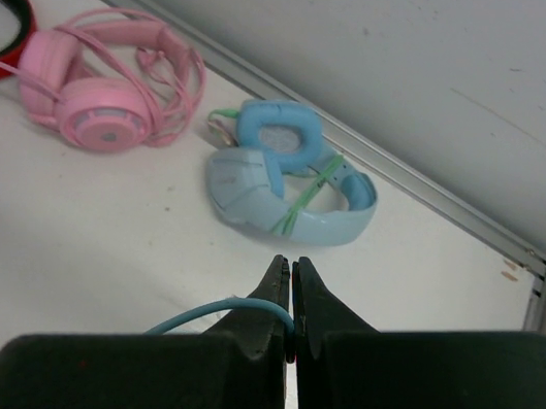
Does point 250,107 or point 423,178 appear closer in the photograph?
point 250,107

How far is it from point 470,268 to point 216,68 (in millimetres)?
484

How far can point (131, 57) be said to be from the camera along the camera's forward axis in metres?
0.55

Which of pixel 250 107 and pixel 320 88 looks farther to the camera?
pixel 320 88

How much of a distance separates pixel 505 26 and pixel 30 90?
50.2cm

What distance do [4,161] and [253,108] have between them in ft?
0.97

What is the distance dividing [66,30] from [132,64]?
101 millimetres

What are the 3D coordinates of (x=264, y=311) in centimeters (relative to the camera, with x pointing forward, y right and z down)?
(9.1, -0.2, 2.4)

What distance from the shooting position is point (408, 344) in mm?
33

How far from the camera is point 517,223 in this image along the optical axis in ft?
2.10

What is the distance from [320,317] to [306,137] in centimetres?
44.4

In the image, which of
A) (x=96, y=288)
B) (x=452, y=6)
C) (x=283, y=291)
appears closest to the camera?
(x=283, y=291)

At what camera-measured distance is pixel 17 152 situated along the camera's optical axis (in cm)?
49.1

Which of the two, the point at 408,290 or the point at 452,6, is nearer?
the point at 452,6

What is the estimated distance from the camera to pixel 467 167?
599mm

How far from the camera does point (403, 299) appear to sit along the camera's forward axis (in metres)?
0.55

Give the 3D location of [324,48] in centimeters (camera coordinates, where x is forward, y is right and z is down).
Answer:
(55.2, 7.1, -21.4)

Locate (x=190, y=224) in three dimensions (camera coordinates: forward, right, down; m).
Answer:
(0.516, -0.103, 0.024)

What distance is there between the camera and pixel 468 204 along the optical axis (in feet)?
2.12

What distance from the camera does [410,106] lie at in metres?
0.56

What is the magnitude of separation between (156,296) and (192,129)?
0.22 metres

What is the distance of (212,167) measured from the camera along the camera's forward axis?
1.633ft

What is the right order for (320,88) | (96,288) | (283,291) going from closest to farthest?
(283,291), (96,288), (320,88)
